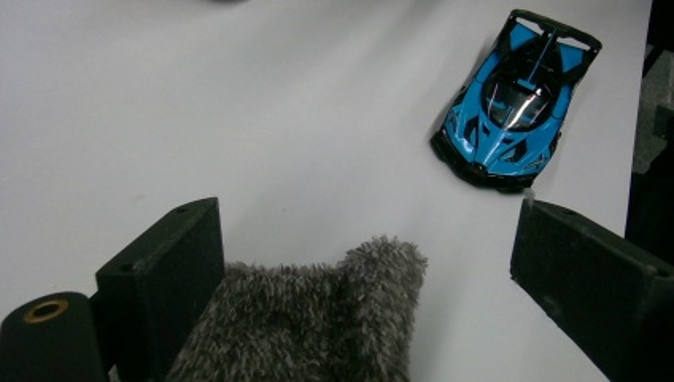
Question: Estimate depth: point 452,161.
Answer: 21.5 cm from the camera.

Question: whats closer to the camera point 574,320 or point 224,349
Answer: Point 574,320 is closer.

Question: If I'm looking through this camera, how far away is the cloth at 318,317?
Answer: Depth: 13.1 cm.

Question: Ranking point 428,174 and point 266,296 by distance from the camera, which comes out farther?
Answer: point 428,174

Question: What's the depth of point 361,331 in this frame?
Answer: The camera is 11.2 cm from point 361,331.

